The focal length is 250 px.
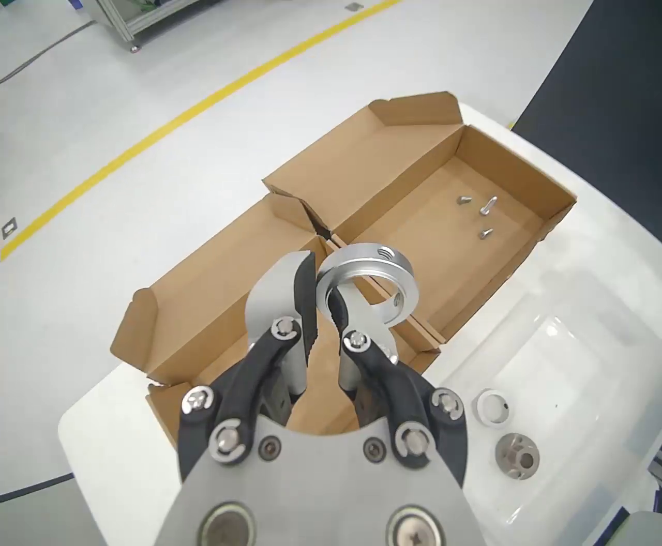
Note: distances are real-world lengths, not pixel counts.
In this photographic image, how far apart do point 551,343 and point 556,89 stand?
3.234 ft

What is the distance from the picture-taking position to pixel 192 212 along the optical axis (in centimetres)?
133.7

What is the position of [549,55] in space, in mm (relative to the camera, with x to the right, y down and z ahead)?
(1657, -1618, 1577)

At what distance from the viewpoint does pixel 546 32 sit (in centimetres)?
167.5

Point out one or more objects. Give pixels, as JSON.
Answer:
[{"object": "collar ring", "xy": [364, 282]}]

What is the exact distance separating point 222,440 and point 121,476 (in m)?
0.48

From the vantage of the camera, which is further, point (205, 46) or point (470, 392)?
point (205, 46)

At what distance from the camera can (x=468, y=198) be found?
0.42 m

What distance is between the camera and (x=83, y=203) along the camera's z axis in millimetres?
1422

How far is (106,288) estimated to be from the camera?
1230 millimetres

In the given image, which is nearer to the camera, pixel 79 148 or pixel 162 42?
pixel 79 148

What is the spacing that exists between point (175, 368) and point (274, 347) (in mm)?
347

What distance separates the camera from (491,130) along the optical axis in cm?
48.3

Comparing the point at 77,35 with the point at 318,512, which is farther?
the point at 77,35

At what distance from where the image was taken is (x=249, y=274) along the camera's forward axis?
1.242 ft

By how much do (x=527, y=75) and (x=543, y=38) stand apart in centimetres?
61.1

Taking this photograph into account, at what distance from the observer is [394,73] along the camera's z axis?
1.58 metres

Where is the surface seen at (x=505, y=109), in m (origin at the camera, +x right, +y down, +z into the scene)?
(1.110, -1.014, 1.413)
